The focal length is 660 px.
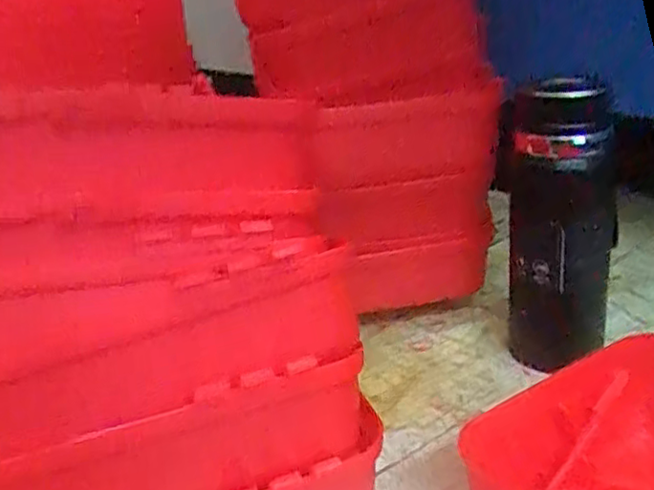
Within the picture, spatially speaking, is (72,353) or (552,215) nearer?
(72,353)

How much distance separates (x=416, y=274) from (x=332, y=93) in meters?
0.19

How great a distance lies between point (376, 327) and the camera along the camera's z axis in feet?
2.25

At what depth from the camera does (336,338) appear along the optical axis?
37.4cm

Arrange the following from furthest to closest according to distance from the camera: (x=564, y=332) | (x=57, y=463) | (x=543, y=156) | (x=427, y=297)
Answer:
(x=427, y=297) > (x=564, y=332) > (x=543, y=156) > (x=57, y=463)

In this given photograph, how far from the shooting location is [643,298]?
0.69m

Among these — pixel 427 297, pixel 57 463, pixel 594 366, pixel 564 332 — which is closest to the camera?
pixel 57 463

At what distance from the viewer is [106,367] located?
34.4 cm

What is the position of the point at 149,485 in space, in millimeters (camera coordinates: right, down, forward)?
(-94, 128, 353)

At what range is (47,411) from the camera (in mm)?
332

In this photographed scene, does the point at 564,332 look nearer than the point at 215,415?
No

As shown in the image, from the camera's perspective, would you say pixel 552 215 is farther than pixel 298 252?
Yes

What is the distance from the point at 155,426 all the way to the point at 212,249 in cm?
9.7

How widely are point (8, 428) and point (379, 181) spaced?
36.7 centimetres

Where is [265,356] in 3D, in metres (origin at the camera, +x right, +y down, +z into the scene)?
(-0.034, 0.061, 0.362)

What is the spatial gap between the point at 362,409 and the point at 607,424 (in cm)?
17.3

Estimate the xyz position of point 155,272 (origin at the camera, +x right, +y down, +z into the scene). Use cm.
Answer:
(-9.0, 1.4, 34.7)

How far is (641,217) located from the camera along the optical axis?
81.3cm

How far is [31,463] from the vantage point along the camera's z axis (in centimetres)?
32.6

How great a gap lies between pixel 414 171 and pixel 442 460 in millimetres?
251

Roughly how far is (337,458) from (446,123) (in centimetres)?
32.5

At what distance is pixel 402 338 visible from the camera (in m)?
0.66

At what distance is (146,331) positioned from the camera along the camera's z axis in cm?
34.9
